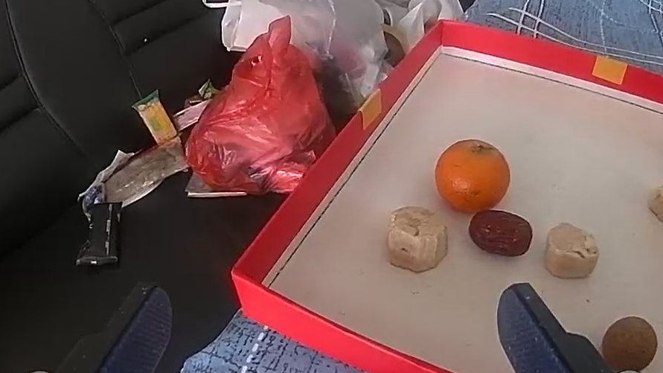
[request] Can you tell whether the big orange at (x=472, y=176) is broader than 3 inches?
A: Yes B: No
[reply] B: No
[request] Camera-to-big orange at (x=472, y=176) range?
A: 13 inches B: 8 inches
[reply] B: 8 inches
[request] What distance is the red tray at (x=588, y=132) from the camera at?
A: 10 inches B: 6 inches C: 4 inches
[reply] A: 10 inches
